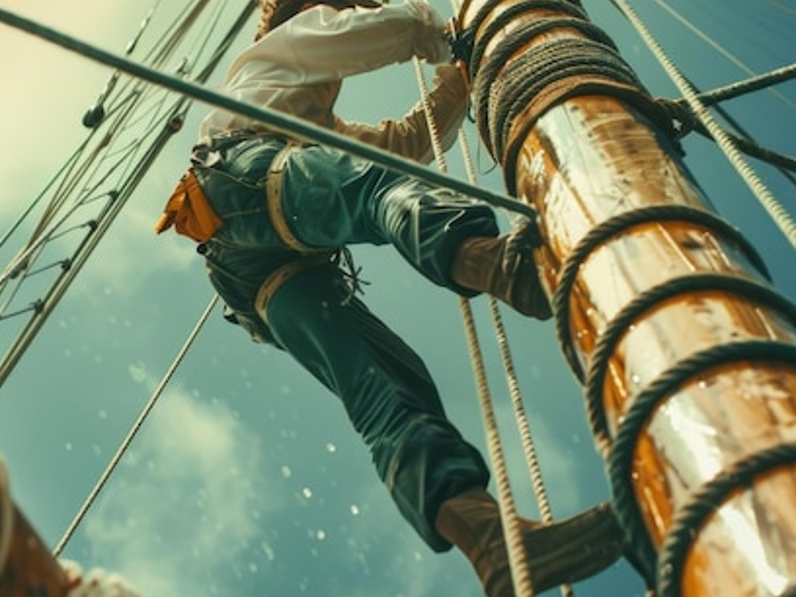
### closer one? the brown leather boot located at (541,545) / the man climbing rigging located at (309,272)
The brown leather boot

